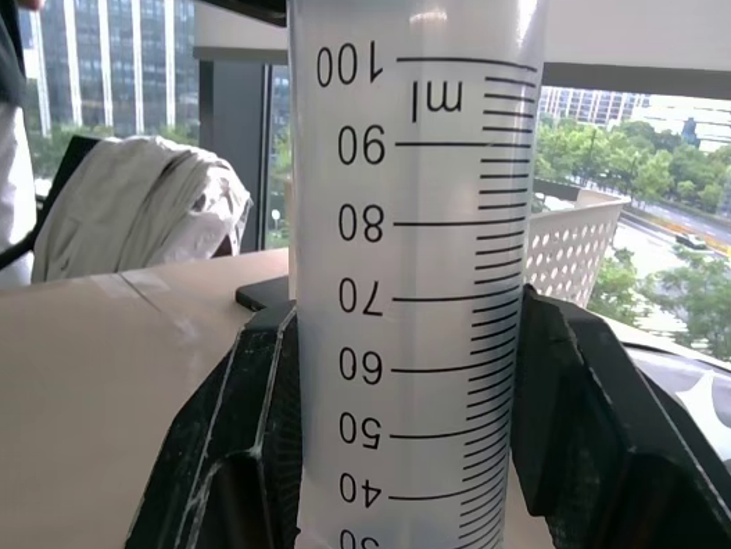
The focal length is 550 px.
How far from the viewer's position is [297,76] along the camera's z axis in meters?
0.078

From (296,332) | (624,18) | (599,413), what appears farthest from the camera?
(624,18)

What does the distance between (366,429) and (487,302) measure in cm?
2.6

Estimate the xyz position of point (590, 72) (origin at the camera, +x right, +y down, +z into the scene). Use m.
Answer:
(0.282, -0.253, 0.702)

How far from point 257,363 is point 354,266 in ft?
0.062

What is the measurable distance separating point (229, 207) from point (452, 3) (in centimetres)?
86.8

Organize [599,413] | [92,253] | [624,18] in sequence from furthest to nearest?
[92,253], [624,18], [599,413]

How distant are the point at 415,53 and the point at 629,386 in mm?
48

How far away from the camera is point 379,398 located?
0.260 feet

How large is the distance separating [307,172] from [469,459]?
0.050m

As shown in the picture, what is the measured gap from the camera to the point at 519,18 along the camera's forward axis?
72mm

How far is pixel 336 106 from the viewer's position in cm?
7.4

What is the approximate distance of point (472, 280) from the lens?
0.076 m

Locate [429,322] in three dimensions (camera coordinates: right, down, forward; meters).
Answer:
(0.009, 0.007, 0.076)

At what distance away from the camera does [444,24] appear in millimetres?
68

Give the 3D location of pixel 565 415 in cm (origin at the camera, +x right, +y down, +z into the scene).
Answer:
(2.6, 1.8, 7.2)

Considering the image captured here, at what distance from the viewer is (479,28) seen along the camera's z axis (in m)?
0.070

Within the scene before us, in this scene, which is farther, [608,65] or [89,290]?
[608,65]

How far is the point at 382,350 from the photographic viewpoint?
3.04 inches

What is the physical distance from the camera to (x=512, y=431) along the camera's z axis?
9.0 cm

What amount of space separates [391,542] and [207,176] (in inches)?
33.87

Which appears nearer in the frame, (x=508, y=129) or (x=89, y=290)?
(x=508, y=129)

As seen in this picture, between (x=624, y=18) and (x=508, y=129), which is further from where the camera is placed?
(x=624, y=18)
